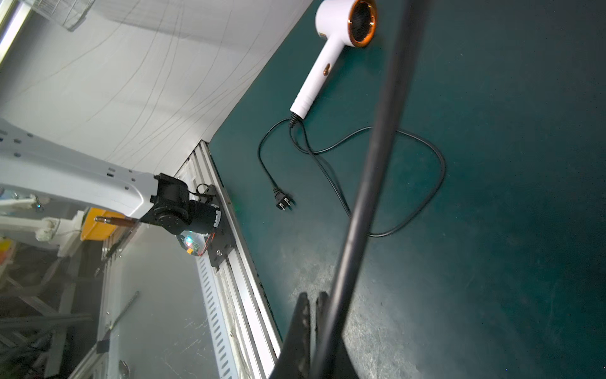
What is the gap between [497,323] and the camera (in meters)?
0.21

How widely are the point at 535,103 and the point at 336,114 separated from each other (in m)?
0.28

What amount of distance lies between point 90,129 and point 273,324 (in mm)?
651

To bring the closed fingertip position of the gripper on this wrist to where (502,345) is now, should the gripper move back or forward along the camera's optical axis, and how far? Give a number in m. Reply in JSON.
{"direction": "forward", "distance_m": 0.105}

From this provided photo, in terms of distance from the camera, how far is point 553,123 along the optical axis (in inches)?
9.28

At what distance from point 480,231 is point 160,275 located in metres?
0.69

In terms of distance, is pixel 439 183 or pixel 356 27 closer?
pixel 439 183

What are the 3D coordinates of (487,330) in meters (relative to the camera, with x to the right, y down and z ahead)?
(0.173, 0.134, 0.209)

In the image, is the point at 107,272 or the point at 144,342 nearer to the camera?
the point at 144,342

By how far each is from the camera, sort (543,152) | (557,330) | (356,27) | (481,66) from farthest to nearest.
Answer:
(356,27) > (481,66) > (543,152) > (557,330)

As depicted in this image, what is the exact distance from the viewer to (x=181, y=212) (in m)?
0.41

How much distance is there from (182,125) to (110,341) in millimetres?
590

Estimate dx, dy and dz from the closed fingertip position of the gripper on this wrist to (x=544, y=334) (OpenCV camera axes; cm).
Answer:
(20.8, 7.4, 9.4)

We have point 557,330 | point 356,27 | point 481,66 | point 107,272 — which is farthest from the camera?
point 107,272

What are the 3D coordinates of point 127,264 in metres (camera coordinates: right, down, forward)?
(-0.591, 0.240, 0.688)

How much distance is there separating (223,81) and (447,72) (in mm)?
577

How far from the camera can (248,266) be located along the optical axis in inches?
15.89

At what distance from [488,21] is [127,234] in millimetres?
1114

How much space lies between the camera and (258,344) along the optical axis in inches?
13.20

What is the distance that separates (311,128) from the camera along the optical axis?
0.45 meters

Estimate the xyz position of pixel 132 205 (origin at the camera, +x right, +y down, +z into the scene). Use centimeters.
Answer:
(-29.6, 3.3, 35.4)

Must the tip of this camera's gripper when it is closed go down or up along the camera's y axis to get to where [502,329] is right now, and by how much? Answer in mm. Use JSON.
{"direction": "down", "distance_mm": 79}

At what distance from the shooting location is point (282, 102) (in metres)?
0.53

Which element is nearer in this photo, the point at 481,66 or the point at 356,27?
the point at 481,66

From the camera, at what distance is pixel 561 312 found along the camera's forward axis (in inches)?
7.42

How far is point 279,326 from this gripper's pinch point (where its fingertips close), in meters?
0.28

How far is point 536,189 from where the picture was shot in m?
0.22
